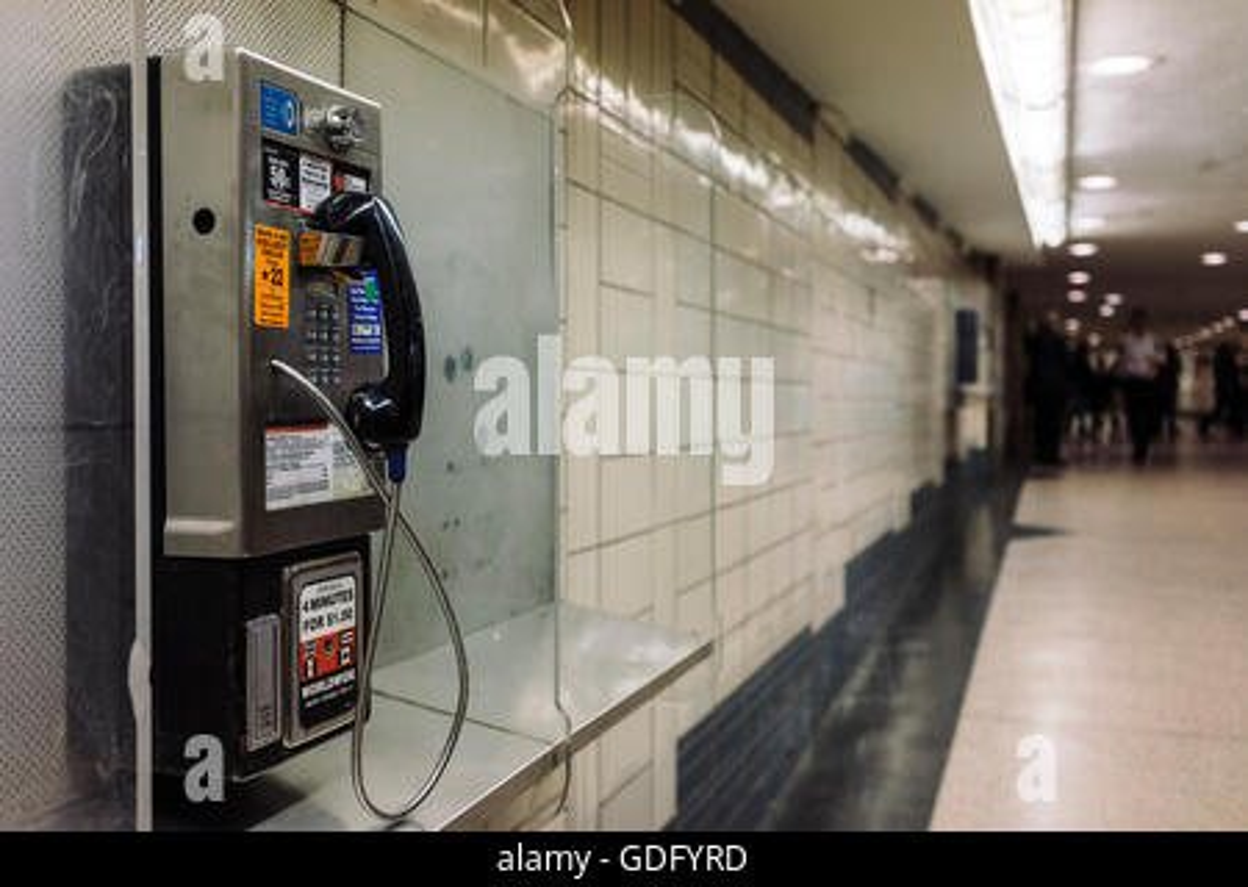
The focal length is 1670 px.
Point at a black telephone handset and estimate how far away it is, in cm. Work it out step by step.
Position in the image: (403, 328)
Endpoints: (367, 195), (400, 478)
Size in the image = sqrt((400 - 367)**2 + (478 - 195)**2) = 285 px
Physical size ~ 21.2 cm
Depth = focal length * physical size / size in the image = 1670 * 21.2 / 285 = 124.2 cm
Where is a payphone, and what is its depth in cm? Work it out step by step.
Position in the image: (262, 400)
Endpoints: (234, 51), (289, 755)
Size in the image = sqrt((289 - 234)**2 + (755 - 51)**2) = 706 px
Physical size ~ 51.3 cm
Depth = focal length * physical size / size in the image = 1670 * 51.3 / 706 = 121.3 cm
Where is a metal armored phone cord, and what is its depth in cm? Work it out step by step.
Position in the image: (381, 605)
Endpoints: (292, 367), (420, 805)
Size in the image = sqrt((420 - 292)**2 + (805 - 367)**2) = 456 px
Physical size ~ 34.5 cm
Depth = focal length * physical size / size in the image = 1670 * 34.5 / 456 = 126.3 cm
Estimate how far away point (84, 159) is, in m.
1.200
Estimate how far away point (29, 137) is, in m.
1.178
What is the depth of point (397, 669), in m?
1.402
